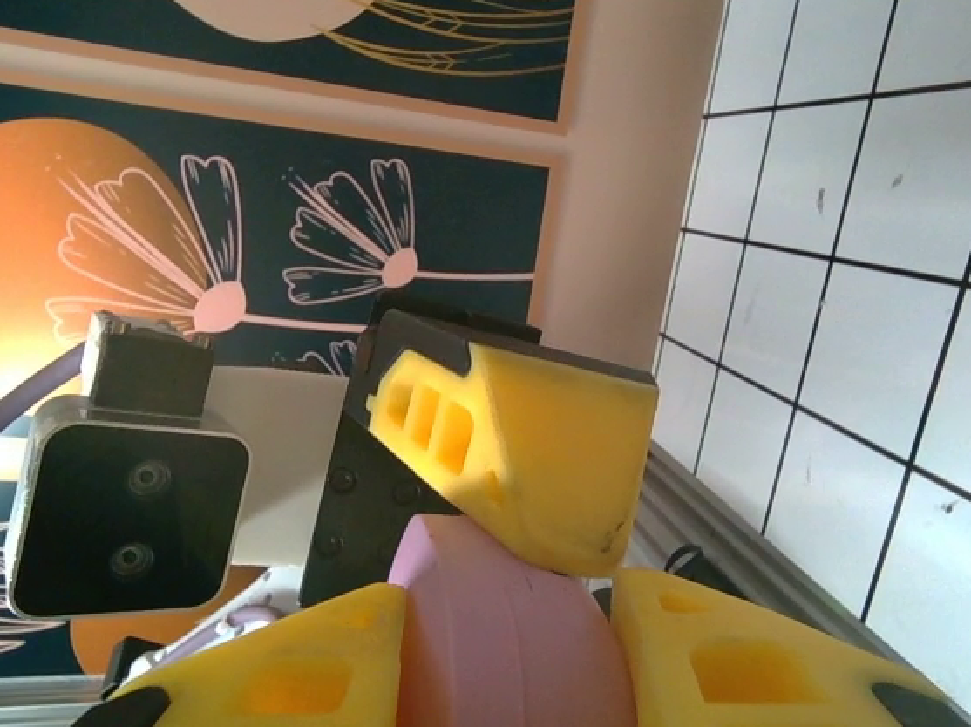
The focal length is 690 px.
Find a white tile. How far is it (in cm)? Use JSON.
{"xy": [930, 149], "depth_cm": 37.5}
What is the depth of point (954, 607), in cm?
34.0
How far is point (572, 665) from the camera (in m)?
0.074
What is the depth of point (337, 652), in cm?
7.0
